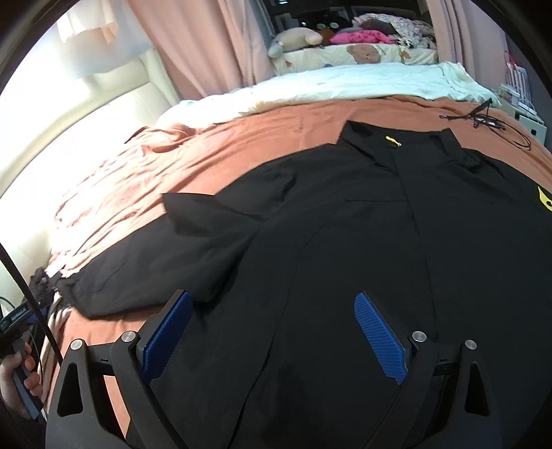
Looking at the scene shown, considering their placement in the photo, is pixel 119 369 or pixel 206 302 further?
pixel 206 302

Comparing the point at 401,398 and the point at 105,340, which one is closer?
the point at 401,398

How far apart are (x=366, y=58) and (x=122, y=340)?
1.517m

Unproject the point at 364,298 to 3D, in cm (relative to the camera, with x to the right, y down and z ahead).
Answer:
(4.8, 3.3, 10.3)

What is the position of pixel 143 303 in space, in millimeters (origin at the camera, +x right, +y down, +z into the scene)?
(-189, 101, 266)

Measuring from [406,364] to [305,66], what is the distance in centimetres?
138.4

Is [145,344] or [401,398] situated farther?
[145,344]

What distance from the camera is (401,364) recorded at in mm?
60

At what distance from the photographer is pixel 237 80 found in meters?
1.105

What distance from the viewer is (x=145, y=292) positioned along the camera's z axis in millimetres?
279

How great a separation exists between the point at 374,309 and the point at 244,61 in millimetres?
1433

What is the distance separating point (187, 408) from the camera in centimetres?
16.5

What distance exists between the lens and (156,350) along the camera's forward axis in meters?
0.069

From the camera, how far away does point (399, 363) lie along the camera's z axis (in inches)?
2.43

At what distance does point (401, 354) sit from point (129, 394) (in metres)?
0.096

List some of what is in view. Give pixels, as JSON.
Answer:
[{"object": "pale quilt", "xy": [345, 86]}, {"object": "black cable", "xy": [483, 117]}, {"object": "small yellow tag", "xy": [393, 141]}, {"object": "black jacket", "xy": [362, 242]}, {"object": "yellow emblem", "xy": [544, 199]}]

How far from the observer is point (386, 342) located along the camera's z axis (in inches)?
2.96

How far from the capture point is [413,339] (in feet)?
0.224
